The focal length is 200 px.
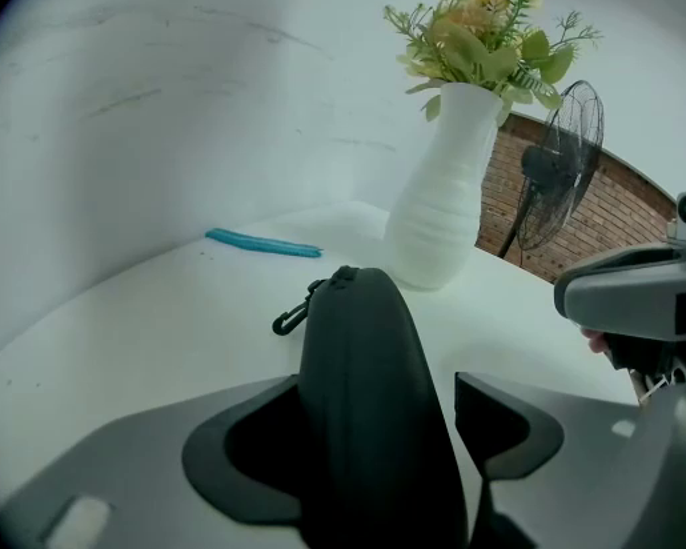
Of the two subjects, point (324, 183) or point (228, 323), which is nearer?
point (228, 323)

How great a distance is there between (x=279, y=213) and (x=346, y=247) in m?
0.149

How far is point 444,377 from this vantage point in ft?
0.417

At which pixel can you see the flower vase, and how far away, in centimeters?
[445,199], 15.4 centimeters

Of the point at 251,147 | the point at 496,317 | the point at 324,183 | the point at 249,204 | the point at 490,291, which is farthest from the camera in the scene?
the point at 324,183

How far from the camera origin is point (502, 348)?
5.84 inches

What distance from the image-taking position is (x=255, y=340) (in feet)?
0.472

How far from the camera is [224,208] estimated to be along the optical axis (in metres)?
0.264

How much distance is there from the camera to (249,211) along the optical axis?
297mm

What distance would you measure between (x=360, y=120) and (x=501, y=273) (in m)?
0.416

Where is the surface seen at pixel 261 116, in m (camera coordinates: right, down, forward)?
(-0.120, -0.220, 0.240)

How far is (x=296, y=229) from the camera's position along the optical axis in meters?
0.302

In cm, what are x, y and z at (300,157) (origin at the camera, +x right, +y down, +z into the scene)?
(-7.7, -19.9, 32.3)

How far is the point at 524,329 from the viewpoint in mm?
169

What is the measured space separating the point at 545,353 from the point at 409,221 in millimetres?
207

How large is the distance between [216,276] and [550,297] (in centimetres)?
47.3

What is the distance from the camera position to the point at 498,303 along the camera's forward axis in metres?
0.205

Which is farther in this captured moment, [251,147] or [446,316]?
[251,147]
